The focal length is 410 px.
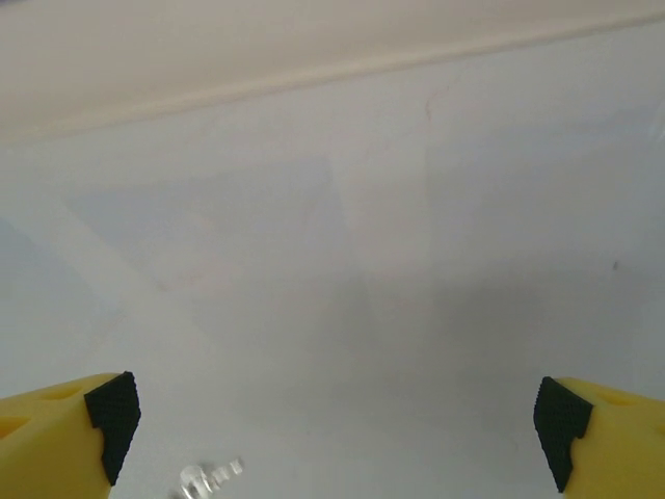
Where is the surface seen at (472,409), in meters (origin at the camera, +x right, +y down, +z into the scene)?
(0.070, 0.079, 0.198)

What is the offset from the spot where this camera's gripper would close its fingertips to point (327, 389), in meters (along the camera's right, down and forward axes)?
(-0.002, 0.042, 0.126)

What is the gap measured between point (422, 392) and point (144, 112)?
0.419m

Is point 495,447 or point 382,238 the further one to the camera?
point 382,238

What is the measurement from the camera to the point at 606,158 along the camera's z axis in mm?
269

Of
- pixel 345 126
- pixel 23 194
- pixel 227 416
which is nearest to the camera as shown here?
pixel 227 416

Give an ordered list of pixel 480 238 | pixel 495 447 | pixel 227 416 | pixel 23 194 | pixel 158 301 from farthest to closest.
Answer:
pixel 23 194, pixel 158 301, pixel 480 238, pixel 227 416, pixel 495 447

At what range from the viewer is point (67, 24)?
408mm

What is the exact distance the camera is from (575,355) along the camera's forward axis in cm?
20.1

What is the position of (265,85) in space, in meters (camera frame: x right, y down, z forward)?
(-0.067, -0.170, 0.427)

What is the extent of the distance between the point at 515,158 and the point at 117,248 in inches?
12.24

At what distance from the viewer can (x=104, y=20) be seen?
1.324 feet

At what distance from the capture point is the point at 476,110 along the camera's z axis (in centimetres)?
32.7

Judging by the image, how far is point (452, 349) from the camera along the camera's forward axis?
0.217 meters

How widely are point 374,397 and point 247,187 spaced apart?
19.8 cm

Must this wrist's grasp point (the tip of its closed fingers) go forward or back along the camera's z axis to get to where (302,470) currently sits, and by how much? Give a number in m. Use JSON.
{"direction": "forward", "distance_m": 0.104}

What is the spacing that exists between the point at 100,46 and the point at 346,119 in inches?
11.10

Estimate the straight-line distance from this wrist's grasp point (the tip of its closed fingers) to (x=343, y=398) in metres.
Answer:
0.129

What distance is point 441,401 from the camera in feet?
0.665

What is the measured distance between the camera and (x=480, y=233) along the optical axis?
257 millimetres

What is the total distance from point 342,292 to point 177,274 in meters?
0.124

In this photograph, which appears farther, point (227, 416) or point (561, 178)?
point (561, 178)

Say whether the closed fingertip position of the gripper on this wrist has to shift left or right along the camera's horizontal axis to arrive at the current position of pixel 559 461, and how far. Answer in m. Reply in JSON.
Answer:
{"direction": "right", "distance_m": 0.047}

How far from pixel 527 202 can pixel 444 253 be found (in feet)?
0.217

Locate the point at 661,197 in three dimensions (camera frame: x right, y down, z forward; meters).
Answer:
(0.200, -0.031, 0.243)

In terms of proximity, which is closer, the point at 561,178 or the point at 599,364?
the point at 599,364

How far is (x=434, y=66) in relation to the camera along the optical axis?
1.241 feet
